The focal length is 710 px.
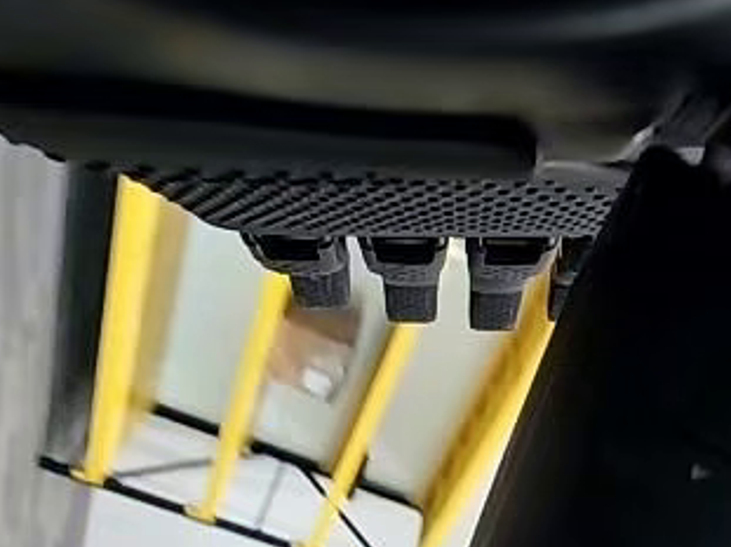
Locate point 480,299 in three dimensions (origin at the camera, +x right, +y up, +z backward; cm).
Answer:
(2.5, -0.6, -15.3)

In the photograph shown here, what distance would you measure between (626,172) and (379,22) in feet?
0.099

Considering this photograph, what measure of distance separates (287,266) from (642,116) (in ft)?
0.298

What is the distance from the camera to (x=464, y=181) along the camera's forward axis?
8.2cm

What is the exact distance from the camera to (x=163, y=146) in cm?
7.6

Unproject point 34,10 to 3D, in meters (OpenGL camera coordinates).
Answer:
(-0.025, 0.020, -0.064)

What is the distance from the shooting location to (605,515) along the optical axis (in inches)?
2.76

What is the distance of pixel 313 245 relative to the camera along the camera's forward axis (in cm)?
13.2

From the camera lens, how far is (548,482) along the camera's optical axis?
7.6cm

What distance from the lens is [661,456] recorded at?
6.6cm

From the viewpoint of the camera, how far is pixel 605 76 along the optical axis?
6.1 cm

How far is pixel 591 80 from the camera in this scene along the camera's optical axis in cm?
6.2

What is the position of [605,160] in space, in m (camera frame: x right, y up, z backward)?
(0.024, 0.011, -0.072)

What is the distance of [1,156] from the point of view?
1.725 m
